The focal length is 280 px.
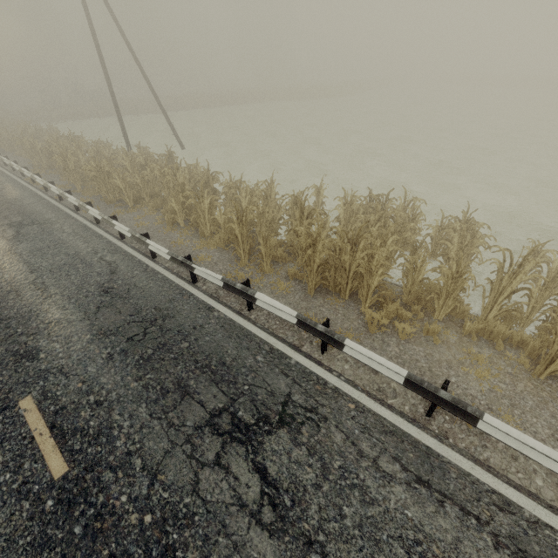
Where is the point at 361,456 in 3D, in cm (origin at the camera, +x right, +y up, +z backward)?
(117, -252, -396)

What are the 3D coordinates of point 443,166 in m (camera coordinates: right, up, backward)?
(10.12, 6.90, -17.19)

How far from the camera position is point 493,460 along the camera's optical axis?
4.00 m

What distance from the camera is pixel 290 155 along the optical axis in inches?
800

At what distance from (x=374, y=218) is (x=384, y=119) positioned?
3028cm

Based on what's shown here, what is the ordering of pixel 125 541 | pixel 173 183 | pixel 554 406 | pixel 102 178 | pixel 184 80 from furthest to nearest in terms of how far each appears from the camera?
pixel 184 80, pixel 102 178, pixel 173 183, pixel 554 406, pixel 125 541

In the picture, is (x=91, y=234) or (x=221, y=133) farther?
(x=221, y=133)

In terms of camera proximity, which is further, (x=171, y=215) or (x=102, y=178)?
(x=102, y=178)

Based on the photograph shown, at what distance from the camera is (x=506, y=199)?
42.3 ft

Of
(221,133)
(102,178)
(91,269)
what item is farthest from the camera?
(221,133)

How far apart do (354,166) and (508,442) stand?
17.0 m

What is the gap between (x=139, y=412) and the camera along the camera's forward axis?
450cm

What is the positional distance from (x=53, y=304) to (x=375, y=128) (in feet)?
96.5

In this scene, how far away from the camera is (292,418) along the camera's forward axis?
173 inches

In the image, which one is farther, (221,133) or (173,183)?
(221,133)

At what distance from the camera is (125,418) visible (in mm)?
4430

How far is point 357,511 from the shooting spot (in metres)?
3.46
